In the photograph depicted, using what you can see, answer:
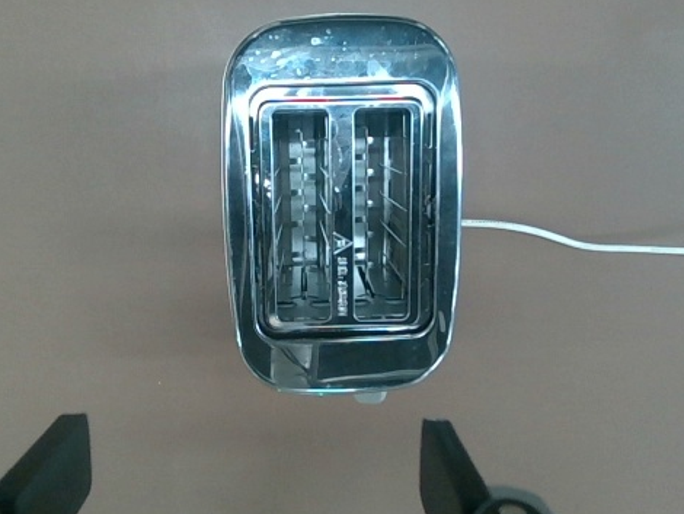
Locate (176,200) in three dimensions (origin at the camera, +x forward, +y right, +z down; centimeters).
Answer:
(53.5, -16.1, -5.5)

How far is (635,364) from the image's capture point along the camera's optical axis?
2.009 feet

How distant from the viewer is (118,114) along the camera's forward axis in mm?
512

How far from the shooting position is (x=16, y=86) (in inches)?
19.61

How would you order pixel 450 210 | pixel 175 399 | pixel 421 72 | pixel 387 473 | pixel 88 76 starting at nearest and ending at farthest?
pixel 421 72 → pixel 450 210 → pixel 88 76 → pixel 175 399 → pixel 387 473

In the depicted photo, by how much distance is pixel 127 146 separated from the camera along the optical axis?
20.45 inches

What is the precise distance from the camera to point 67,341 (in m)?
0.553

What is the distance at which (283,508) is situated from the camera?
613 millimetres

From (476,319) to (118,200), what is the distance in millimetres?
376

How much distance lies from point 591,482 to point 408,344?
376mm

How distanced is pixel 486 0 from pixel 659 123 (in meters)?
0.208

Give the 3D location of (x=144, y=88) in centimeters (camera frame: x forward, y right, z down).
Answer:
(50.9, -18.6, -15.9)

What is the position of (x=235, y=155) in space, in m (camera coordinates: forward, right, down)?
(0.356, -0.069, -0.066)

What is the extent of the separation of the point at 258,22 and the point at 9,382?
1.436ft

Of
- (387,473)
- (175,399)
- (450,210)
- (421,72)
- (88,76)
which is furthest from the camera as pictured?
(387,473)

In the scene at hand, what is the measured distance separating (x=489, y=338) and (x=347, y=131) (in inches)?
12.63

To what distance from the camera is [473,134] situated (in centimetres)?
54.7

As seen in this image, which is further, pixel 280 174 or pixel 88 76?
pixel 88 76

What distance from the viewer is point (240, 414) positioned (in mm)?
587

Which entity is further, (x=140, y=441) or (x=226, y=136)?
(x=140, y=441)

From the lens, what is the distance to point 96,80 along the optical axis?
0.504m

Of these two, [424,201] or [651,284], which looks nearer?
[424,201]

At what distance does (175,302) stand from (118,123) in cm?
18.3
